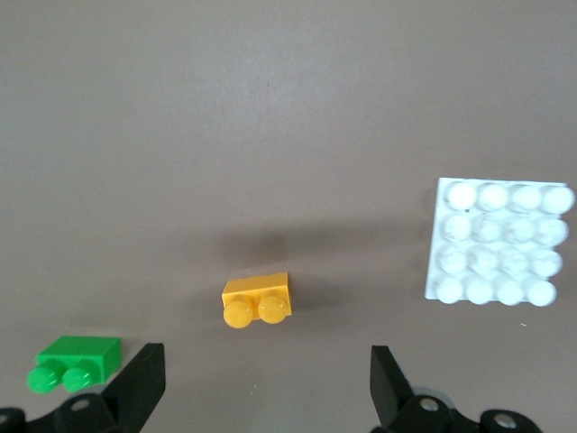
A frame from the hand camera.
(1) If this picture were projected onto a translucent screen, which side would the green brick at pixel 78,363 be on for someone watching from behind it: left or right?
a) right b) left
Solution: a
(2) Is the pixel column number of the green brick at pixel 78,363 higher than that of the image's centre column?
a) yes b) no
Solution: b
(3) In pixel coordinates with the origin at the top-left and y increasing downward, which has the larger y value: the green brick at pixel 78,363 or the glossy yellow block at pixel 261,297?
a) the glossy yellow block b) the green brick
Solution: b
